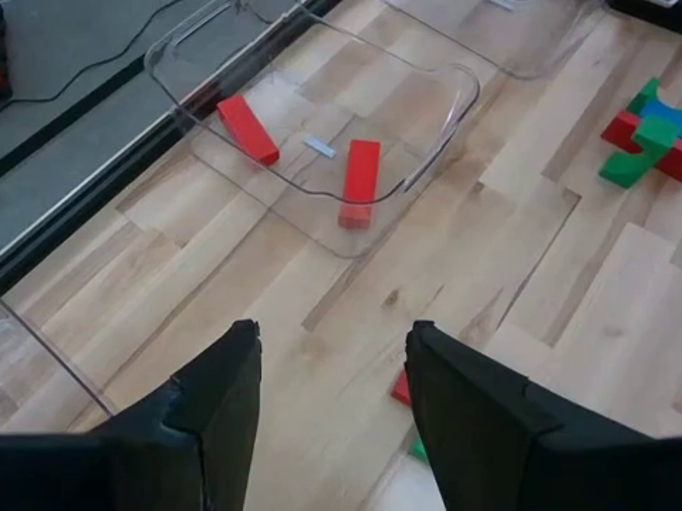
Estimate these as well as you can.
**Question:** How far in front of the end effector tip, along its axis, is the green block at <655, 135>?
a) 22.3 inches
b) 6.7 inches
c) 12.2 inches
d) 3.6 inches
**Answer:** c) 12.2 inches

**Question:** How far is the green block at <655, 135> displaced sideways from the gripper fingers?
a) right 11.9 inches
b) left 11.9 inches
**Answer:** a) right 11.9 inches

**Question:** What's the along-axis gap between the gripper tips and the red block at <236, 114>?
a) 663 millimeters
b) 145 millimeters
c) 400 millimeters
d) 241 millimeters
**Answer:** c) 400 millimeters

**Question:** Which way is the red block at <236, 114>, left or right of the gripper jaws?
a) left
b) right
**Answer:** a) left

